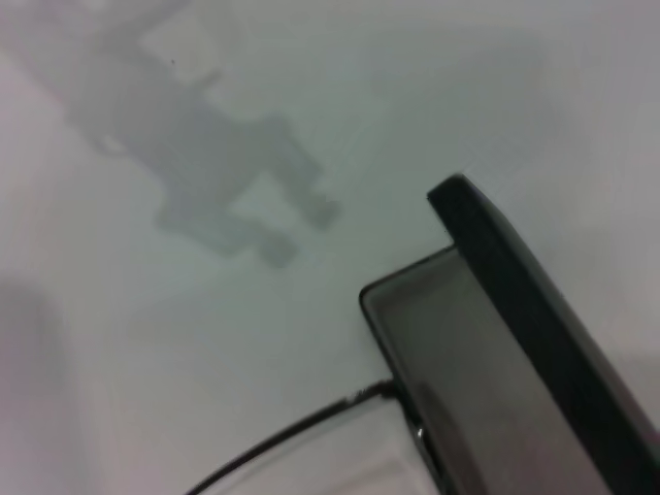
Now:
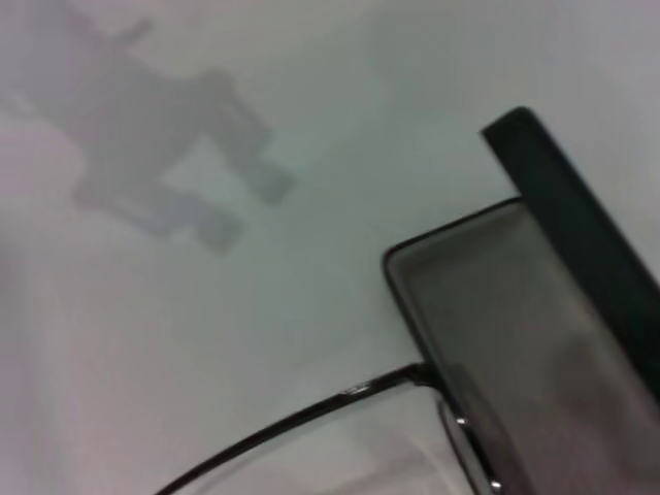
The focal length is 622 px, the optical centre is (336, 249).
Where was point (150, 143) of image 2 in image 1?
[167, 198]
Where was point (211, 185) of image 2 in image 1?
[219, 229]
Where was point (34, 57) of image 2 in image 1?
[68, 130]
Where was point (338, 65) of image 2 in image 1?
[319, 126]
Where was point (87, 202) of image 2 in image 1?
[118, 249]
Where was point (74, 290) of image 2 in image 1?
[112, 321]
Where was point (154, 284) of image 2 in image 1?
[176, 312]
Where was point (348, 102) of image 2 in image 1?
[328, 156]
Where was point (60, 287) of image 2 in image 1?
[100, 319]
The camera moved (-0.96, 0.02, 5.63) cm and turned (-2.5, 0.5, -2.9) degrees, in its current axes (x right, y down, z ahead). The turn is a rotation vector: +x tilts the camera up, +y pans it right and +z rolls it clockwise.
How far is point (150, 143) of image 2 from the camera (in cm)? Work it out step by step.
Match in image 1: (167, 198)
Lens distortion: small
Corrected for the turn = (167, 198) rotated by (2.5, -0.5, 2.9) degrees = (164, 162)
Disparity in y = 162 - 143 = 19 px
Pixels from centre = 162 - 249 = -87 px
Depth = (focal length * move down - pixels from centre * move ahead) / disparity = (622 * 0.02 - (-87) * 5.63) / 19 = (12.44 - (-489.81)) / 19 = 502.25 / 19 = 26.4 cm
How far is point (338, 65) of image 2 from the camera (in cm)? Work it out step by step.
Match in image 1: (319, 126)
Lens distortion: small
Corrected for the turn = (319, 126) rotated by (2.5, -0.5, 2.9) degrees = (320, 97)
Disparity in y = 97 - 65 = 32 px
Pixels from centre = 97 - 249 = -152 px
Depth = (focal length * move down - pixels from centre * move ahead) / disparity = (622 * 0.02 - (-152) * 5.63) / 32 = (12.44 - (-855.76)) / 32 = 868.2 / 32 = 27.1 cm
